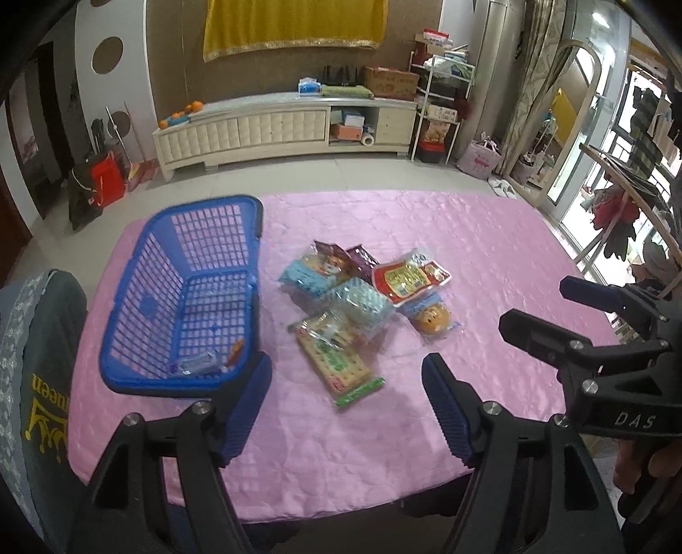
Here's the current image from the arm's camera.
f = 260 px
Of the spot at [537, 321] and the spot at [313, 423], which one is farther from the camera? Return JSON. -> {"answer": "spot at [313, 423]"}
is there a red pack here
Return JSON. -> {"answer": true}
Can the camera see the pink quilted tablecloth right now? Return JSON. -> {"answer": true}
For this image, determine the depth of the spot at [344, 172]. [inches] Return JSON. -> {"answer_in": 58.4}
Can you tell how far the blue plastic basket is from the camera (inches)? Return JSON. -> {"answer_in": 14.4}
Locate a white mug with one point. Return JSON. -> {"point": null}
At which pixel can you see the long white cabinet, and how far away, in inches? Return JSON. -> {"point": [277, 128], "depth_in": 53.5}
